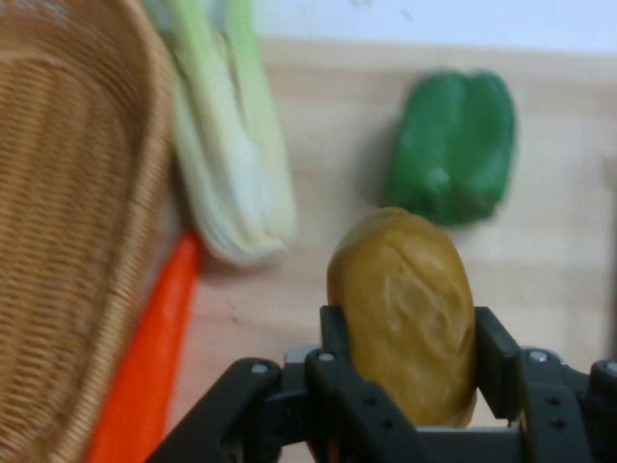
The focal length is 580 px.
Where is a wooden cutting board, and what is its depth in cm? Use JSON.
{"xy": [549, 290], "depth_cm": 32.3}
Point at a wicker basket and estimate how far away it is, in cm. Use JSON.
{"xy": [67, 213], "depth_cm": 34.9}
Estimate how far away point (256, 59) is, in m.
0.348
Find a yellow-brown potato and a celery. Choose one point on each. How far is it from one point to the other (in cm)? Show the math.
Yellow-brown potato: at (405, 309), depth ≈ 16.6 cm
Celery: at (232, 164), depth ≈ 31.0 cm
Offset across the image ≈ 8.9 cm
Depth offset = 31.0 - 16.6 = 14.4 cm
Total distance = sqrt(offset across the image^2 + depth offset^2) = sqrt(8.9^2 + 14.4^2) = 16.9 cm
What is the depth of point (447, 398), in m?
0.158
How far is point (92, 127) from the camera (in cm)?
36.2
